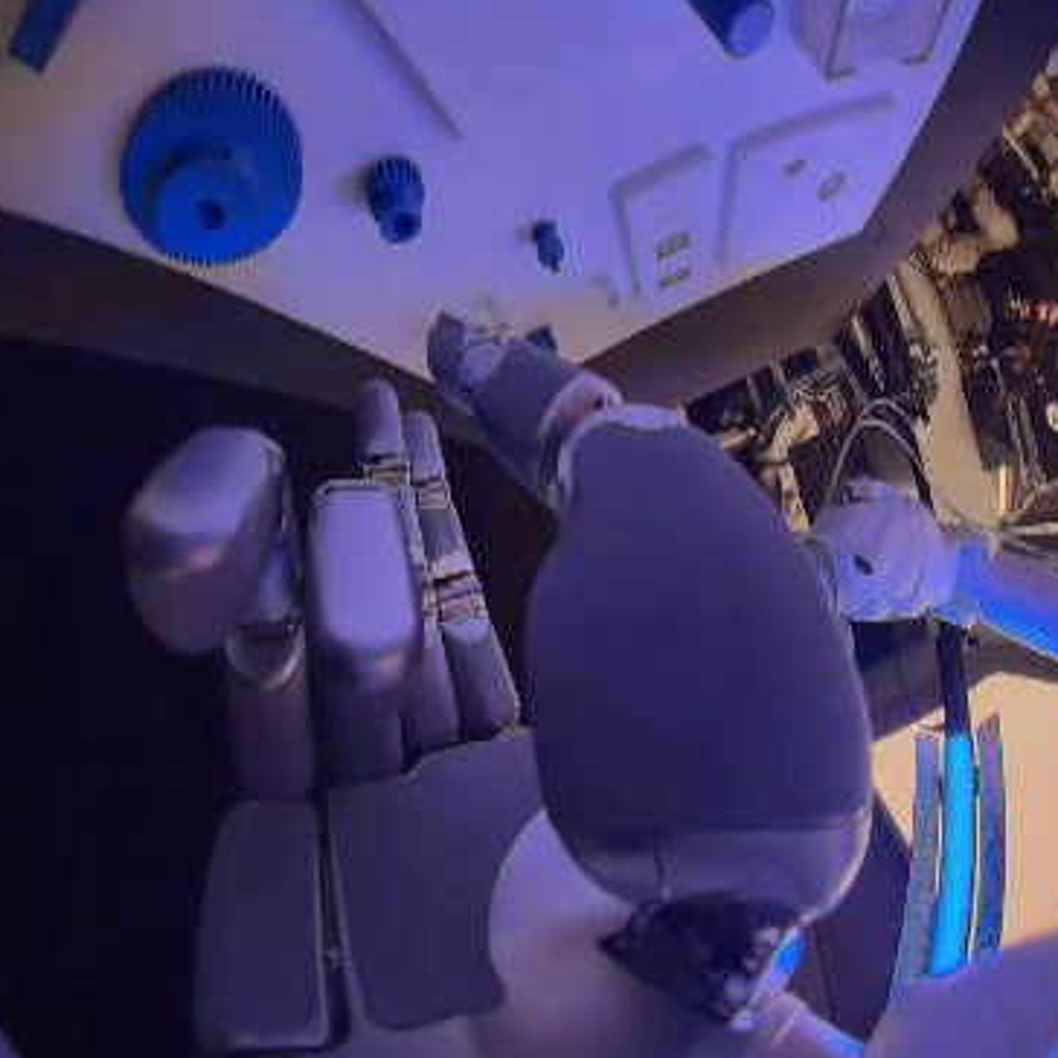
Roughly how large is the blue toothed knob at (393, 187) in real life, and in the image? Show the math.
Actual span ~ 2.7 cm
Edges: (393, 158), (393, 242)
Span in the image = 242 - 158 = 84 px
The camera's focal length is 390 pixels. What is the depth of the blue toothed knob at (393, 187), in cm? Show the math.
Depth = focal length * actual span / span in the image = 390 * 2.7 / 84 = 12.5 cm
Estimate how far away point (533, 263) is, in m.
0.203
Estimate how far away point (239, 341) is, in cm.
16.9
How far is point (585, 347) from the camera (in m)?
0.322
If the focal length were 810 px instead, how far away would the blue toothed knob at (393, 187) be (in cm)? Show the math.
Depth = focal length * actual span / span in the image = 810 * 2.7 / 84 = 26.0 cm
